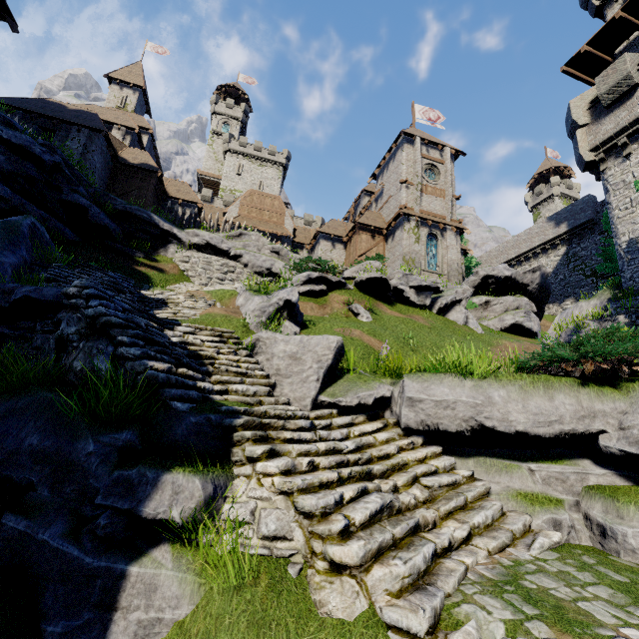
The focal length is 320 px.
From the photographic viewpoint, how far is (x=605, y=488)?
5098mm

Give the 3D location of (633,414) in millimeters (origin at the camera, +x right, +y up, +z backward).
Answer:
(5002, -1519, -5090)

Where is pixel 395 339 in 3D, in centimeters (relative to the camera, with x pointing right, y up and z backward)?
(293, -78, -1224)

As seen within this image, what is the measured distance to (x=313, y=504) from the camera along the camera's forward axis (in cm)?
354

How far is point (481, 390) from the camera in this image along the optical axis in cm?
604

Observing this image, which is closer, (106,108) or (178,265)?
(178,265)

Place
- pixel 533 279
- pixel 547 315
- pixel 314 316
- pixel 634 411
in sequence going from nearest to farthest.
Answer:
pixel 634 411 < pixel 314 316 < pixel 533 279 < pixel 547 315

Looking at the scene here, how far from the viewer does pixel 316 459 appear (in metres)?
4.68

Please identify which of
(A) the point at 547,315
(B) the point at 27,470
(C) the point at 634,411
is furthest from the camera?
(A) the point at 547,315

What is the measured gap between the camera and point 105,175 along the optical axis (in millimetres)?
24125

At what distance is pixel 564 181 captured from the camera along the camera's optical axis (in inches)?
2313

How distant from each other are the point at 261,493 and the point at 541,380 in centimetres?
525

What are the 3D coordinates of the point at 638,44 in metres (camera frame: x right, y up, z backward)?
(20.28, 17.49, -20.31)

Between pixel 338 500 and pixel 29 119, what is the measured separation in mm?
30378

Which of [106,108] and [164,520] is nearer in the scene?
[164,520]

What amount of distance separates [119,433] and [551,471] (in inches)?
268

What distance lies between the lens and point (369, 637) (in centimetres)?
272

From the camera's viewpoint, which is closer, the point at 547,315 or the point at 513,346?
the point at 513,346

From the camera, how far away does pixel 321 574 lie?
3.23 meters

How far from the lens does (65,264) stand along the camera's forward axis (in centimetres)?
939

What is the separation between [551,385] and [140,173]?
29898 mm

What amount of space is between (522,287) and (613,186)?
936 cm

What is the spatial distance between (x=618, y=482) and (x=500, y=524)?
7.12 ft
